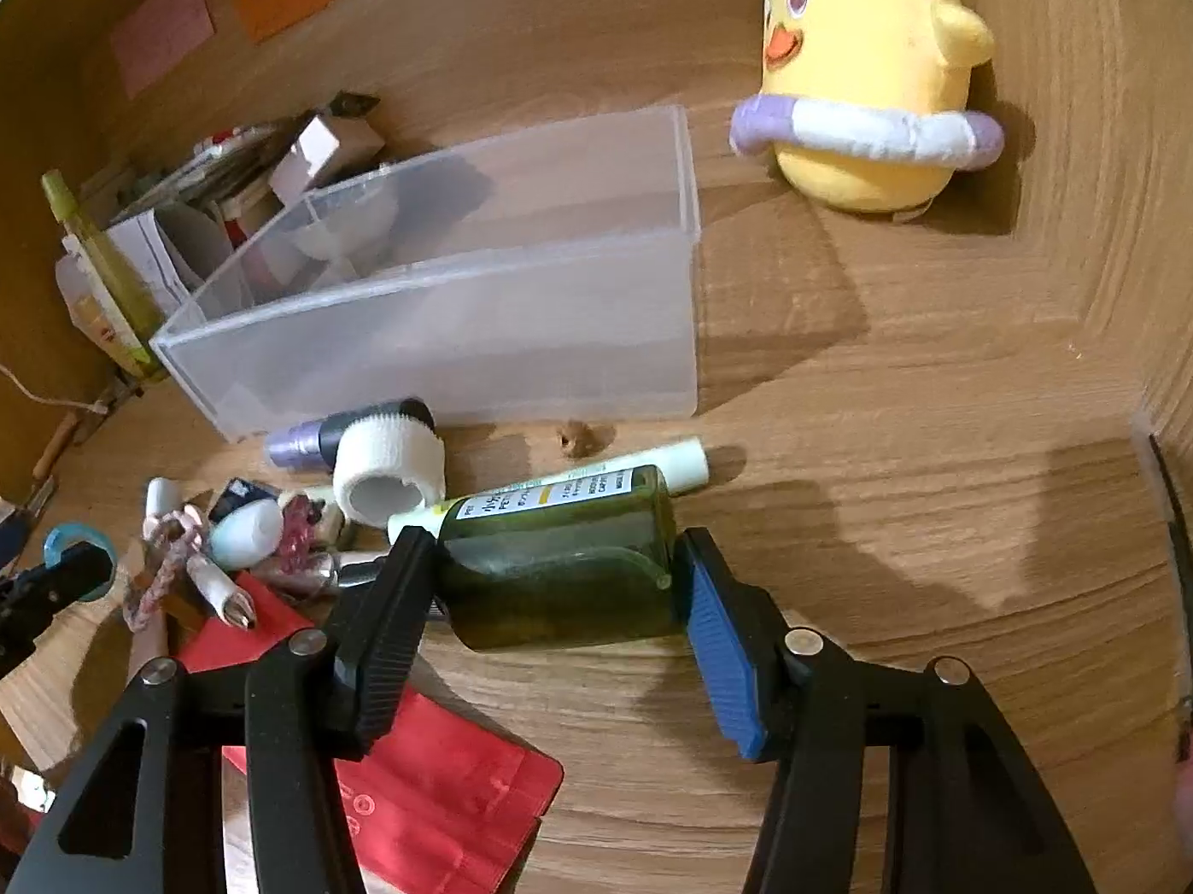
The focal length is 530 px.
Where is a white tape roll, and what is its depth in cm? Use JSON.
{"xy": [391, 461], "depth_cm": 16.6}
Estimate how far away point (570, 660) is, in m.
0.137
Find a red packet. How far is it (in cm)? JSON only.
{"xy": [443, 804], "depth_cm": 10.6}
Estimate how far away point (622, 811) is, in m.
0.102
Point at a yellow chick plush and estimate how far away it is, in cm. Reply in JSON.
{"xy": [875, 44], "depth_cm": 16.6}
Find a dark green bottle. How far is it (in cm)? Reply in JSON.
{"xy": [552, 565], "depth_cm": 10.6}
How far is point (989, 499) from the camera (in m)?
0.125
